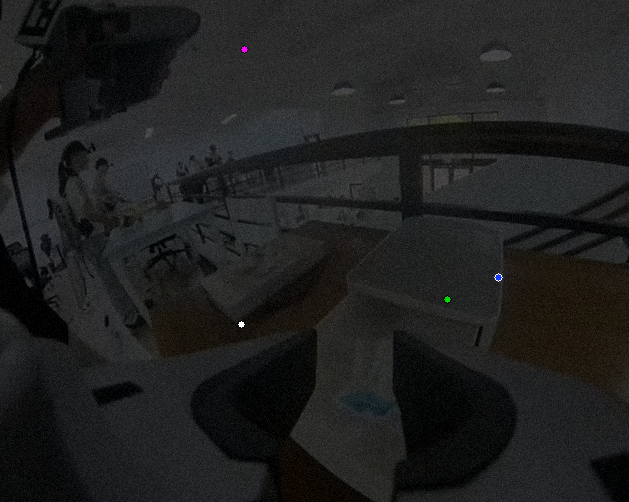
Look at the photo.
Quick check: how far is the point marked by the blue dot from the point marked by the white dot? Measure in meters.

0.441 metres

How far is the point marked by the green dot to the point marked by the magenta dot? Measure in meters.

5.996 metres

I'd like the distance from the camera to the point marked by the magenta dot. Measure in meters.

3.539 metres

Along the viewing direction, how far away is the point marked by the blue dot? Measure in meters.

0.218 metres

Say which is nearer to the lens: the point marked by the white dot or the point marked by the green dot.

the point marked by the green dot

